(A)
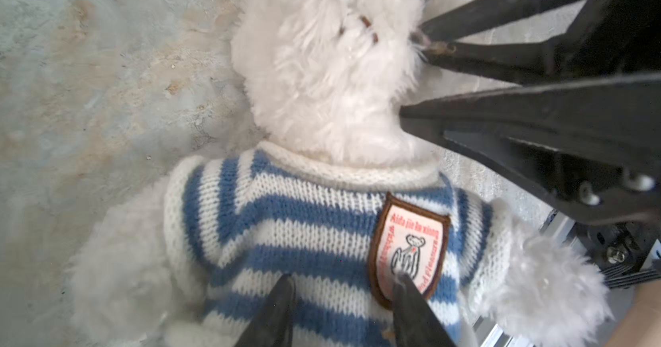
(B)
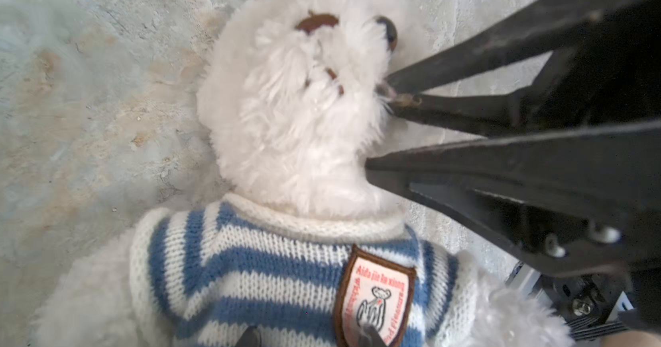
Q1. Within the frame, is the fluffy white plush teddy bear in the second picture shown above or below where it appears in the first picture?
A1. below

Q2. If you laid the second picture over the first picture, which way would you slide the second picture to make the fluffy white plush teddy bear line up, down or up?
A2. up

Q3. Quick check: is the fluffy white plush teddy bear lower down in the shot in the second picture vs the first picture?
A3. yes

